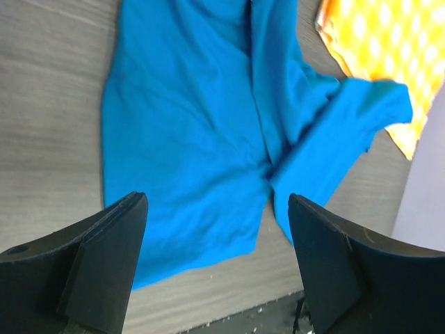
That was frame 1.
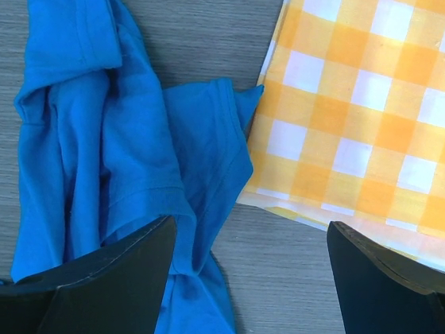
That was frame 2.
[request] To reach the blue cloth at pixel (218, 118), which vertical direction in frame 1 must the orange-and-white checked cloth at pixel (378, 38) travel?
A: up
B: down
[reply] B
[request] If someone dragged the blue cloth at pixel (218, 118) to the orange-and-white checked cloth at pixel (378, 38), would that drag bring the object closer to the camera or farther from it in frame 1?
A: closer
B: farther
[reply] B
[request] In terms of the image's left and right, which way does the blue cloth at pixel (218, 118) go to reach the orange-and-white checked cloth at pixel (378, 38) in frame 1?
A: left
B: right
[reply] B
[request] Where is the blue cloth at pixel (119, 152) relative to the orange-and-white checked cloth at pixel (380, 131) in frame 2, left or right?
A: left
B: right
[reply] A
